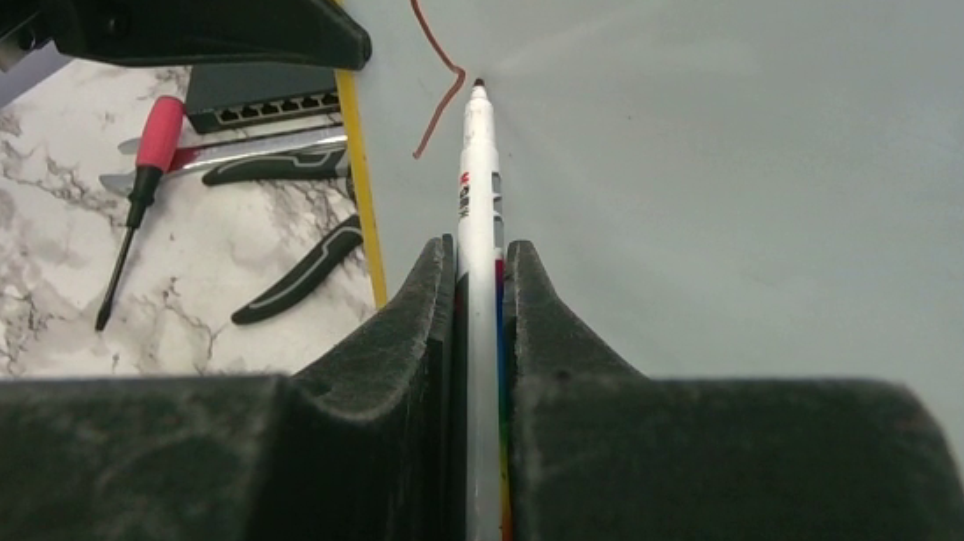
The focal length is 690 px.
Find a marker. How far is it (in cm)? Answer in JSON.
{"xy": [474, 290], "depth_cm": 12.8}
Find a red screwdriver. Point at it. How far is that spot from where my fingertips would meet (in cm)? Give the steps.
Where the fingertips would meet: at (491, 259), depth ≈ 14.9 cm
Red screwdriver: at (164, 123), depth ≈ 46.5 cm
Ahead = object depth − fingertip depth = 46.5 − 14.9 = 31.6 cm
Right of the fingertips ≈ -23.5 cm
Down from the fingertips ≈ -5.0 cm
Total distance = √(ahead² + right² + down²) = √(31.6² + (-23.5)² + (-5.0)²) = 39.7 cm
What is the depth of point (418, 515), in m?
0.073
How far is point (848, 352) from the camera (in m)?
0.215
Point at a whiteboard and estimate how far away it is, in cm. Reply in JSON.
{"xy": [787, 120], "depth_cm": 17.7}
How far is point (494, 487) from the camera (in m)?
0.091
